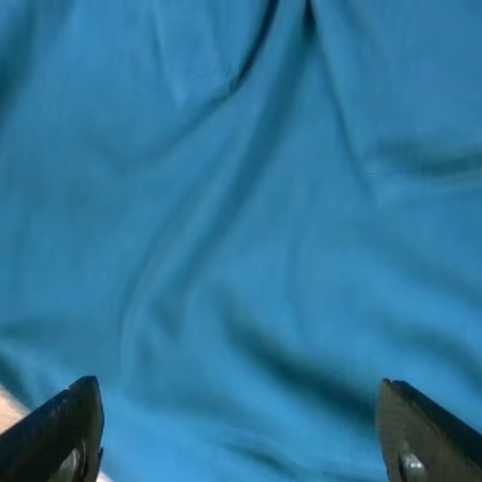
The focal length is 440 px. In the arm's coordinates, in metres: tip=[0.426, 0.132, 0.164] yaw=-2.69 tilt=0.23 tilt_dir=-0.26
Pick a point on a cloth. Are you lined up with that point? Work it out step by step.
Cloth: pixel (251, 205)
Where the gripper would land: (302, 219)
Offset right in the picture ≈ -0.032 m
Offset up in the picture ≈ 0.007 m
Picture right, in the arm's axes = (cos(yaw), sin(yaw)) = (cos(-2.69), sin(-2.69)) = (-0.900, -0.436)
Picture up, in the arm's axes = (-sin(yaw), cos(yaw)) = (0.436, -0.900)
Move = offset right × picture right + offset up × picture up = -0.032 × (-0.900, -0.436) + 0.007 × (0.436, -0.900) = (0.032, 0.008) m
New position = tip + move = (0.426, 0.132) + (0.032, 0.008) = (0.458, 0.140) m
Length of the move = √(0.032² + 0.008²) = 0.033 m
Lined up (within 0.02 m)? 0.033 ≥ 0.02, so no
